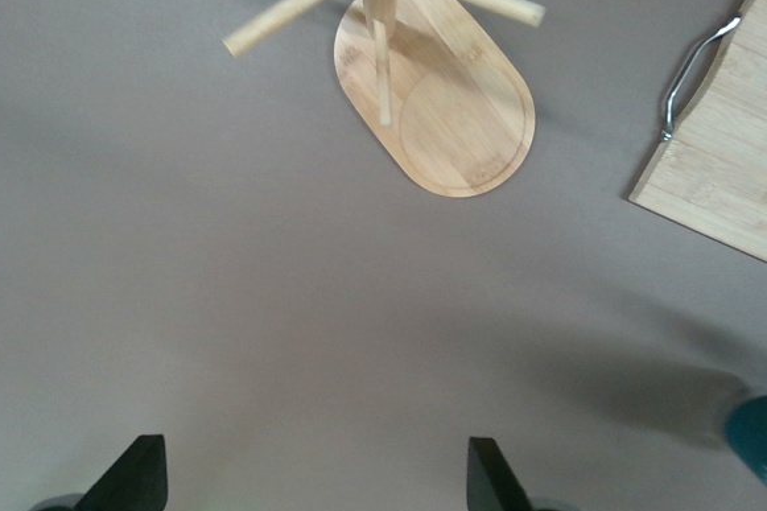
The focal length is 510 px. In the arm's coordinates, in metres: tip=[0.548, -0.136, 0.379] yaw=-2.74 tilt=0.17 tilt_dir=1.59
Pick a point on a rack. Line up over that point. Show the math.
Rack: at (450, 108)
Going straight down, the gripper lands at: (362, 240)
Error right in the picture ≈ 0.087 m
Error up in the picture ≈ 0.130 m
Picture right, in the arm's axes = (cos(yaw), sin(yaw)) = (cos(-2.74), sin(-2.74)) = (-0.920, -0.391)
Picture up, in the arm's axes = (-sin(yaw), cos(yaw)) = (0.391, -0.920)
Move = error right · picture right + error up · picture up = 0.087 · (-0.920, -0.391) + 0.130 · (0.391, -0.920) = (-0.029, -0.154) m
Goal = tip + move = (0.548, -0.136) + (-0.029, -0.154) = (0.519, -0.290) m
Length of the move = √((-0.029)² + (-0.154)²) = 0.157 m
Lined up to begin with (within 0.02 m)? 0.157 ≥ 0.02, so no
